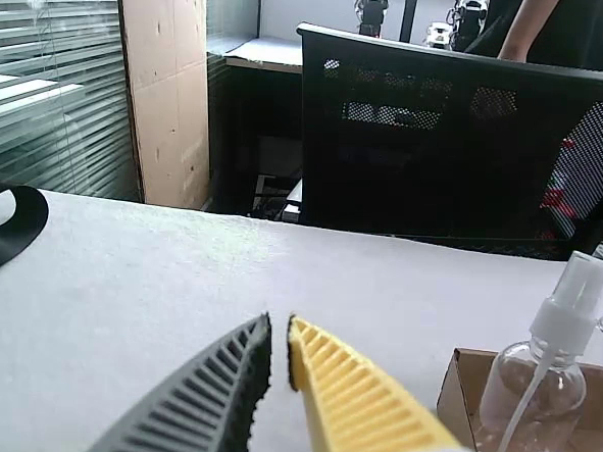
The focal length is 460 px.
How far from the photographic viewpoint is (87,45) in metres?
0.892

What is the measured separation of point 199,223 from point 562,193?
0.479 m

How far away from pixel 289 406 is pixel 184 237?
0.230 meters

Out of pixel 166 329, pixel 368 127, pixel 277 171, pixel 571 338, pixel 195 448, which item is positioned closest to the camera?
pixel 195 448

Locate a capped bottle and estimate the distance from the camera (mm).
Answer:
(531,393), 217 mm

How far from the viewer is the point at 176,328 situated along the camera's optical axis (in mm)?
361

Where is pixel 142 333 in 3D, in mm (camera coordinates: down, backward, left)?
(82, -355, 122)

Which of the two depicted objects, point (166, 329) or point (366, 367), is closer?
point (366, 367)

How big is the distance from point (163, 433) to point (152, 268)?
14.24 inches

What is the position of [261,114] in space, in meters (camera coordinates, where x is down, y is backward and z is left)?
(-0.429, -1.778, 0.153)

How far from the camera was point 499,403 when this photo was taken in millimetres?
236

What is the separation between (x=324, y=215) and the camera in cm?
70.0

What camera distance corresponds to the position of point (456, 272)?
1.529 ft

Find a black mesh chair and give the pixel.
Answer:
(439, 137)

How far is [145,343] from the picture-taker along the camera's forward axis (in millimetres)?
347

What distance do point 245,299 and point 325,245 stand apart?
12.5cm

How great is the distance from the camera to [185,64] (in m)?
1.251

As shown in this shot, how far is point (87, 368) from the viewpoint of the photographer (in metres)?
0.321

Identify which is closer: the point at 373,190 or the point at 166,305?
the point at 166,305
